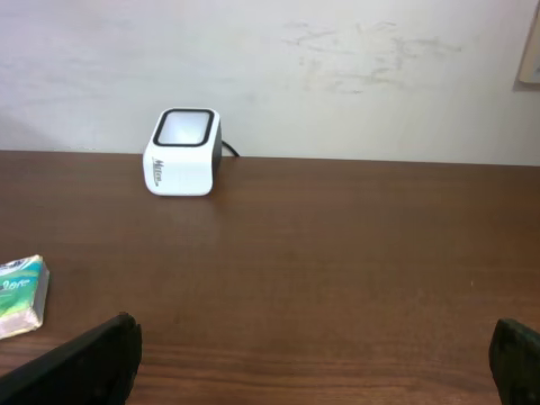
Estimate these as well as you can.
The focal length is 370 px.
Give the horizontal offset in the image from the fingertips to the green pack. No need to be exact. Say it as you would aloud. -> Left: twenty-four centimetres.
Along the gripper's pointing direction, how far is the fingertip plane from the green pack? No need to be exact. Say it as you would aloud. -> Fifteen centimetres.
